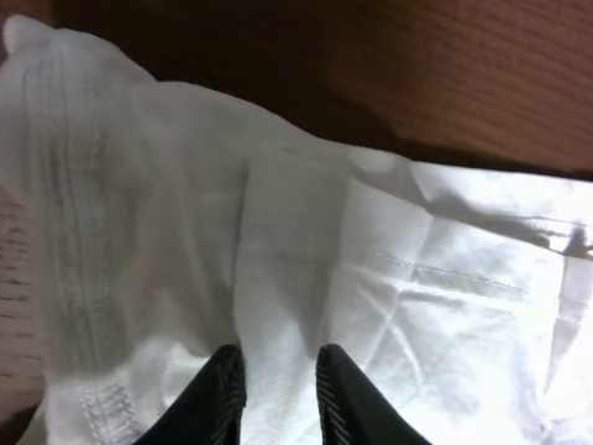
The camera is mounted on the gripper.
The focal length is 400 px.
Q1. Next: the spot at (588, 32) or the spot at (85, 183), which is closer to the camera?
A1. spot at (85, 183)

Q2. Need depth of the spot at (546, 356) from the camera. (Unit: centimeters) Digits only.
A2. 14.9

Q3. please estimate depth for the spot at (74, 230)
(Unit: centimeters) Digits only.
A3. 9.5

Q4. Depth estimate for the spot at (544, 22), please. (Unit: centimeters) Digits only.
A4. 12.5

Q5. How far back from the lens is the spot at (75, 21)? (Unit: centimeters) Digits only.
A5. 9.2

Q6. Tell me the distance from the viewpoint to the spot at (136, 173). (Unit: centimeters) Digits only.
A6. 9.9

